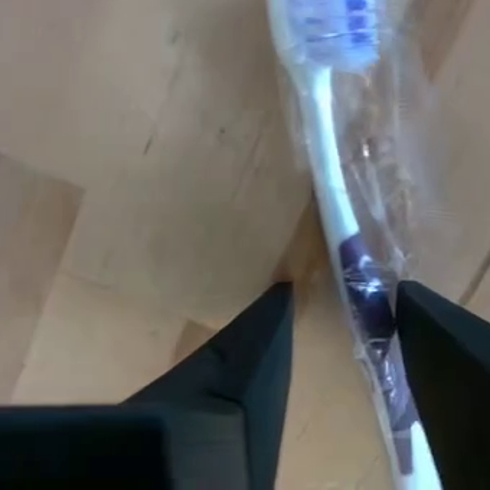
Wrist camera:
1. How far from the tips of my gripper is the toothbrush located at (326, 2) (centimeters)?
6.4
